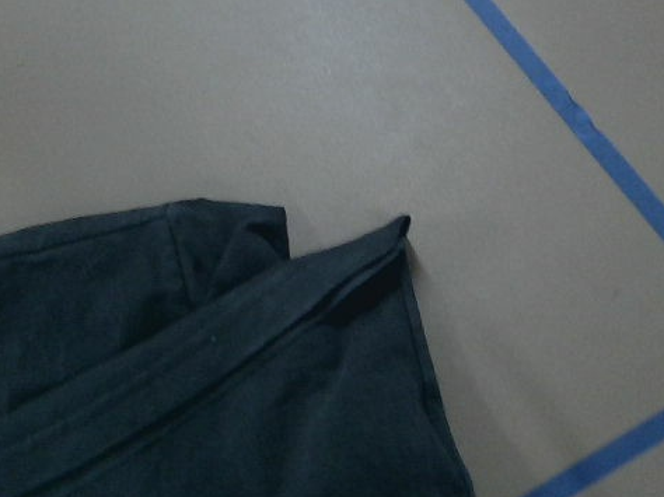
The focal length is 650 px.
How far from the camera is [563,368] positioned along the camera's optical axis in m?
0.27

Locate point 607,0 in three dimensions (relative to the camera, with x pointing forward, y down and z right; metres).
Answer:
(0.304, -0.115, 0.128)

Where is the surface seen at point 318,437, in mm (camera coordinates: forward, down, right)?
(261, 76, -5)

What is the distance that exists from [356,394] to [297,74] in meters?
0.16

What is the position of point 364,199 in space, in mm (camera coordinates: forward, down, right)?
(302, -23, 15)

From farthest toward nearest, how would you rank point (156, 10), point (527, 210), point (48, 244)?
point (156, 10) > point (48, 244) > point (527, 210)

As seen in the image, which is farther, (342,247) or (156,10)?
(156,10)

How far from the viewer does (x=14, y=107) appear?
34.6 cm

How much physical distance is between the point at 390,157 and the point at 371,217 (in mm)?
30

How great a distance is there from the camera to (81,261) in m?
0.31

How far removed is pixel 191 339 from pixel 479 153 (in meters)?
0.15

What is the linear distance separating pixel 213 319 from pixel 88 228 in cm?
8.3

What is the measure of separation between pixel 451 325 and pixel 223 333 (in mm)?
99

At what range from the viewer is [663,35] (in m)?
0.30

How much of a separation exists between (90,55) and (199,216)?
0.12 m

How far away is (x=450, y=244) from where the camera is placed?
291 mm

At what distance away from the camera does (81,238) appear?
313mm

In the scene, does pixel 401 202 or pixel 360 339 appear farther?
pixel 401 202

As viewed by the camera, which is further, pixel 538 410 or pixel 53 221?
pixel 53 221

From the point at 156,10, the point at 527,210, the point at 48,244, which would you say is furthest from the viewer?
the point at 156,10

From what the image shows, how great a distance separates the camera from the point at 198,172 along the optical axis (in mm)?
319

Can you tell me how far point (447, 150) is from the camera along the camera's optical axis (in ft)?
0.99

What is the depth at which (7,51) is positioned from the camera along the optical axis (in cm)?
35.6
